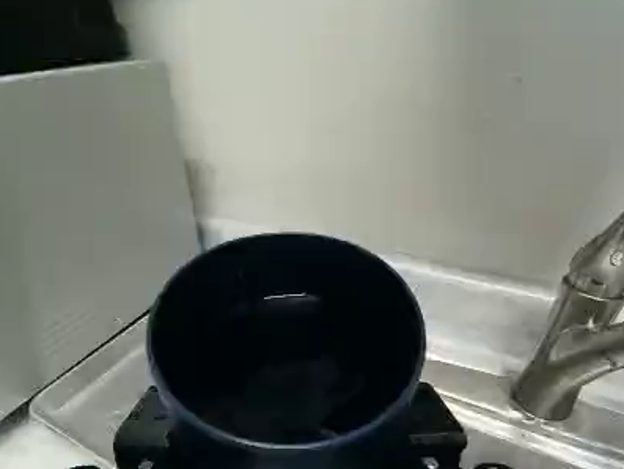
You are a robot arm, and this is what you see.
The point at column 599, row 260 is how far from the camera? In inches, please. 12.4
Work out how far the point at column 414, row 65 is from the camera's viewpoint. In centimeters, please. 43.2
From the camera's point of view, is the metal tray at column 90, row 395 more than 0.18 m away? Yep.
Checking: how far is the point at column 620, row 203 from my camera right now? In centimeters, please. 39.8
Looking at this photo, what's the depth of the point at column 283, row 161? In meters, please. 0.538
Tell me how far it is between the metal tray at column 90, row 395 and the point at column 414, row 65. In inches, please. 20.1
